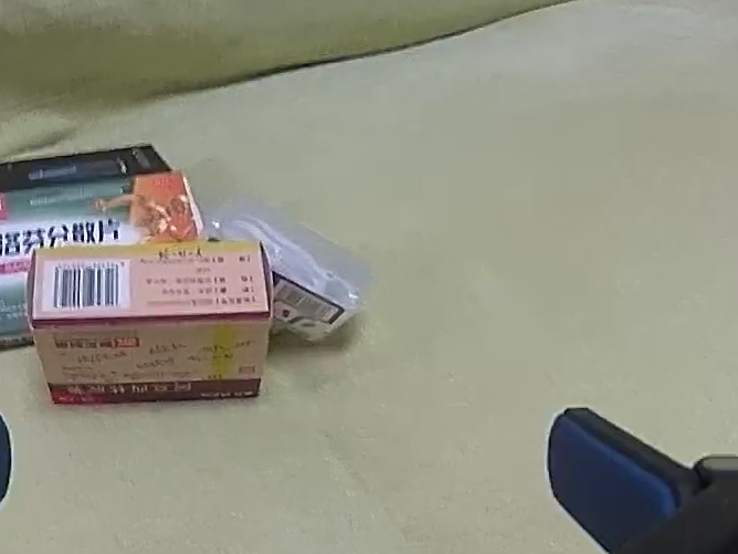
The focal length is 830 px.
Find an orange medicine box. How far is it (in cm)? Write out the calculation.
Position in the image: (128, 322)
Endpoints: (31, 326), (269, 317)
Span in the image = √((269 - 31)² + (326 - 317)²) = 238 px
Actual span ≈ 10.3 cm
Depth = focal length × actual span / span in the image = 830 × 10.3 / 238 = 35.9 cm
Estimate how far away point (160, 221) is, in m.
0.482
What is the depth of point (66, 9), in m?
0.658
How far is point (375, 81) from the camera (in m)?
0.692
